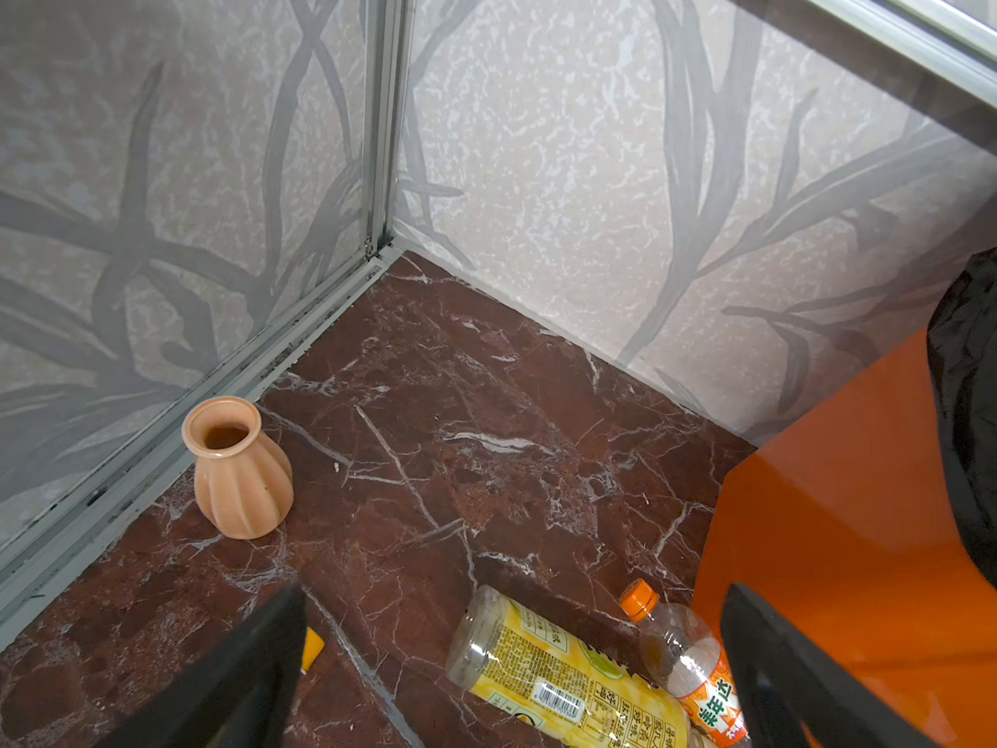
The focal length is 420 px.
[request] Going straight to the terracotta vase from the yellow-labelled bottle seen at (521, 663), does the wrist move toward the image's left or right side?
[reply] left
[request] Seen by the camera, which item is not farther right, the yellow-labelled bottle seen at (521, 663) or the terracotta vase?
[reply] the terracotta vase
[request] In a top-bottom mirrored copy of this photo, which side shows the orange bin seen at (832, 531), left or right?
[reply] right
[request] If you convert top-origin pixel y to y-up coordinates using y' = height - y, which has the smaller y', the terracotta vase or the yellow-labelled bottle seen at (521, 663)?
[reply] the yellow-labelled bottle
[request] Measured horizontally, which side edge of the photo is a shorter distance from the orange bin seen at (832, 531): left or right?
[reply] right
